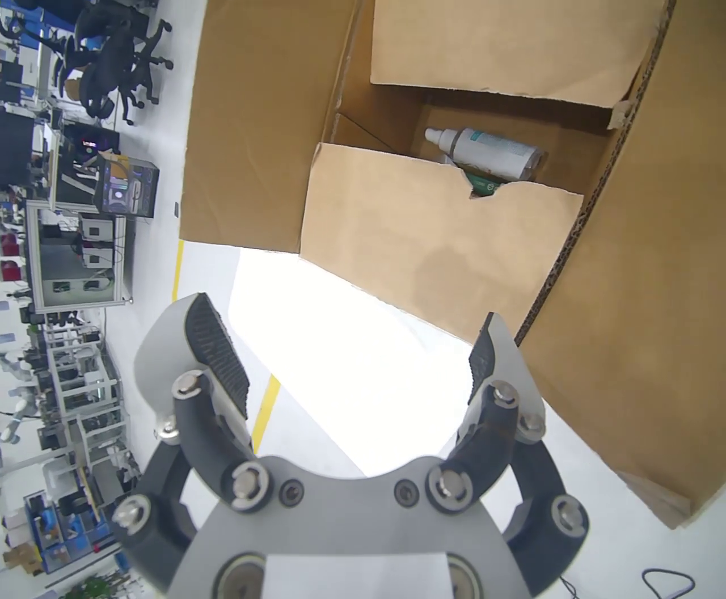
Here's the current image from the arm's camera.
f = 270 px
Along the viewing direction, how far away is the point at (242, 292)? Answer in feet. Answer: 2.2 ft
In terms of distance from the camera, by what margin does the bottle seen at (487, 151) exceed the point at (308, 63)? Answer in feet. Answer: 0.2 ft
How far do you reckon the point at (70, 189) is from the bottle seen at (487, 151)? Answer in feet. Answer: 10.9 ft
